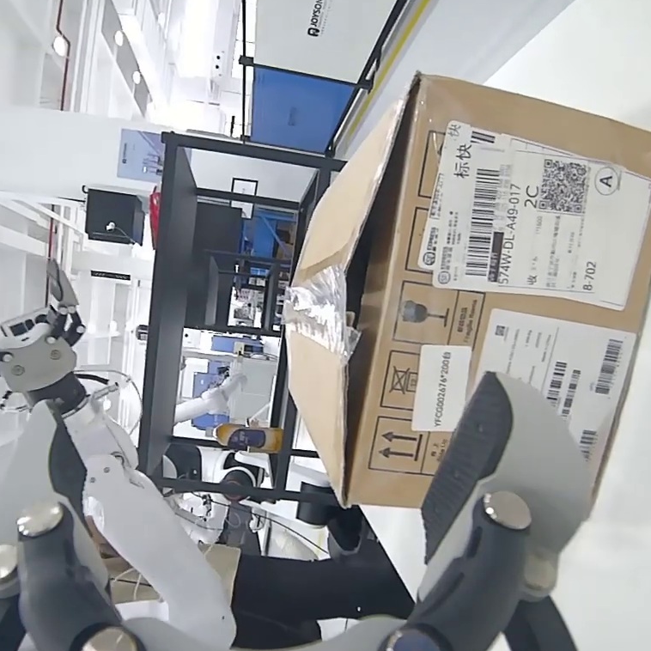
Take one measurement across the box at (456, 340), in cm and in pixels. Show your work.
Physical size ≈ 23.8 cm
Endpoints: (415, 506), (519, 96)
Apparent size = √((519 - 415)² + (506 - 96)²) = 423 px
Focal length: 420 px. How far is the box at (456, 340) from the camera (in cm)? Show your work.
Depth = focal length × physical size / apparent size = 420 × 23.8 / 423 = 23.6 cm
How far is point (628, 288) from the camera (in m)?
0.234
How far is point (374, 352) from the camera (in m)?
0.235
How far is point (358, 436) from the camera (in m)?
0.244
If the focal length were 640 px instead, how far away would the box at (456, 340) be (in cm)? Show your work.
Depth = focal length × physical size / apparent size = 640 × 23.8 / 423 = 36.0 cm
